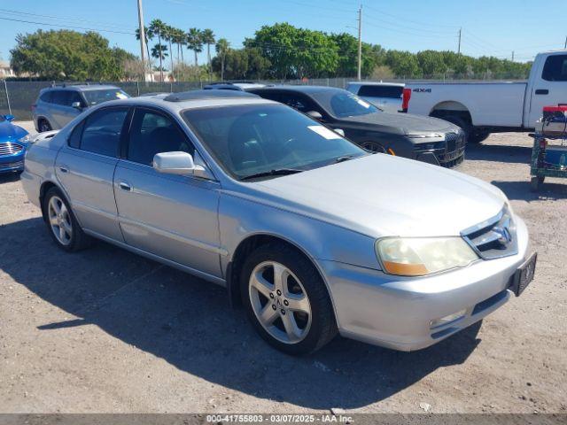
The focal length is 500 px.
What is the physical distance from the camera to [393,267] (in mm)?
2793

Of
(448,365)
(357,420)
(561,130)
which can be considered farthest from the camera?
(561,130)

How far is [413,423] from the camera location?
2.71m

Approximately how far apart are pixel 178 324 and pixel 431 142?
5275mm

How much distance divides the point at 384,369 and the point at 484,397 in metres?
0.61

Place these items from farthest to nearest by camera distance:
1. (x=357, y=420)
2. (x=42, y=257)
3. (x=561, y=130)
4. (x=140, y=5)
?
1. (x=140, y=5)
2. (x=561, y=130)
3. (x=42, y=257)
4. (x=357, y=420)

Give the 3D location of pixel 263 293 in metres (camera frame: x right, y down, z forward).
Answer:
(-0.13, 0.55, 3.39)

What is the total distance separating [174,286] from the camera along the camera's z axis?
178 inches

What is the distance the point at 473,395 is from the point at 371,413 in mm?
626

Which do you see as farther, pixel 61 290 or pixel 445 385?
pixel 61 290

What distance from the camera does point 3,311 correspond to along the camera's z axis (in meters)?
4.15

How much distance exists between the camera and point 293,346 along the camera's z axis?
10.8 ft

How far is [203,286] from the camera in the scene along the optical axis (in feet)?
14.8

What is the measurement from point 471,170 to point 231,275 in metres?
7.26

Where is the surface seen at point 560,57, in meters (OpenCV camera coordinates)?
(5.75, -3.23, 10.48)

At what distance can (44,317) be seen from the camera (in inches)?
159

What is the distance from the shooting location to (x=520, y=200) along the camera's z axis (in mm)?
7184

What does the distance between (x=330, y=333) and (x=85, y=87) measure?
13.6 meters

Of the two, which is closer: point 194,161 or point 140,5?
point 194,161

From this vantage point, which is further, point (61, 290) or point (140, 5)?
point (140, 5)

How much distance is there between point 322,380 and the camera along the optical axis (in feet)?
10.2

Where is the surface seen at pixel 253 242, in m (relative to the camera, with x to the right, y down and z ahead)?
(-0.20, 0.20, 3.45)

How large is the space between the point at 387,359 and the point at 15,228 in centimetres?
512
